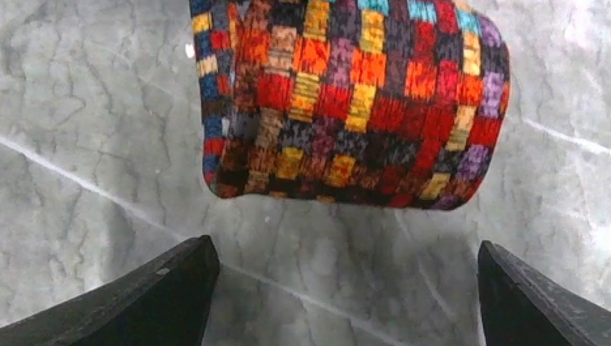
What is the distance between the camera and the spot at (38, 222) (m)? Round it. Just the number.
0.16
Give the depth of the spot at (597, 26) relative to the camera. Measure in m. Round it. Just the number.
0.17
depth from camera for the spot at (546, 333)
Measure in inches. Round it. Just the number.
3
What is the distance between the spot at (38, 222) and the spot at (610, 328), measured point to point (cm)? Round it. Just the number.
15
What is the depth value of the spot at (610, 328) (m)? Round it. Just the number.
0.08
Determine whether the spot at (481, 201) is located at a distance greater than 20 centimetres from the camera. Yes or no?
no
